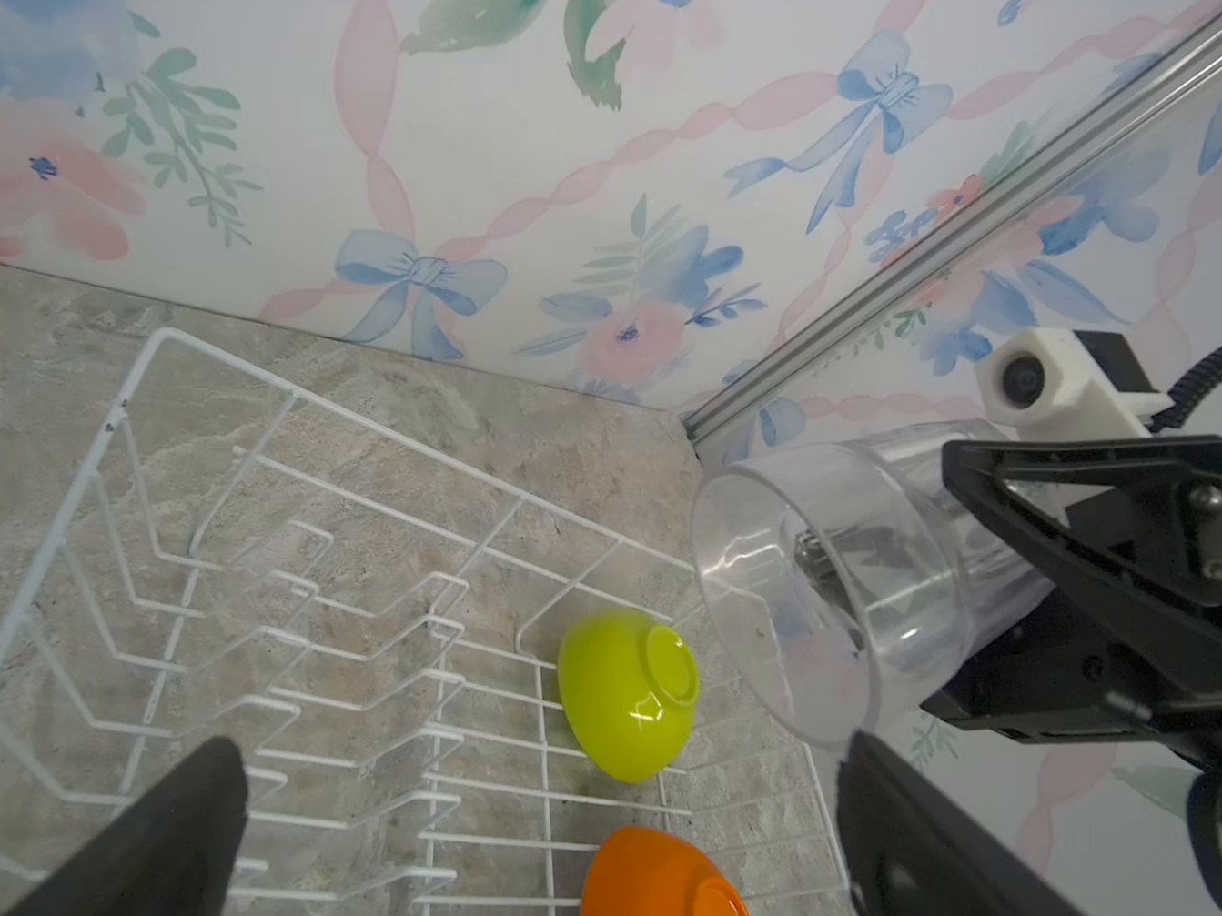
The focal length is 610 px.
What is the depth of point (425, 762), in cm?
36.3
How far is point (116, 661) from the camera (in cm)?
29.1
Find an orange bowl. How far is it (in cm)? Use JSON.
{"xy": [657, 898], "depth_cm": 33.7}
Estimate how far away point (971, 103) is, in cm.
54.2
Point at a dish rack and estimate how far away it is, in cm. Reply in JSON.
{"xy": [293, 583], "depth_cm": 36.7}
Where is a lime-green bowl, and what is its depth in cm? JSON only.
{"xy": [626, 667], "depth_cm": 41.0}
